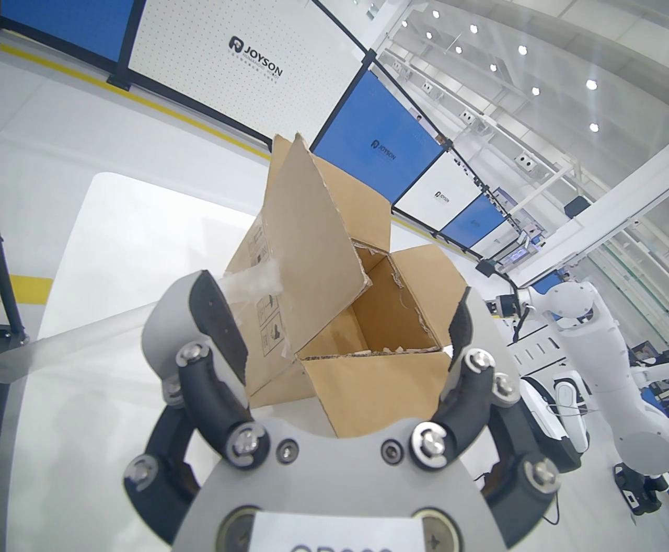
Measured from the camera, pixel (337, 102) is seven feet away.
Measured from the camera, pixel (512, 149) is seventeen feet away.
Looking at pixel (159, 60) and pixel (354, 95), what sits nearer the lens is pixel (159, 60).
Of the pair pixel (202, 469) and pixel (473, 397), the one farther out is pixel (202, 469).
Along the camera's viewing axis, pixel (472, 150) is eighteen feet out.
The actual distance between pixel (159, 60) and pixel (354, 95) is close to five feet.
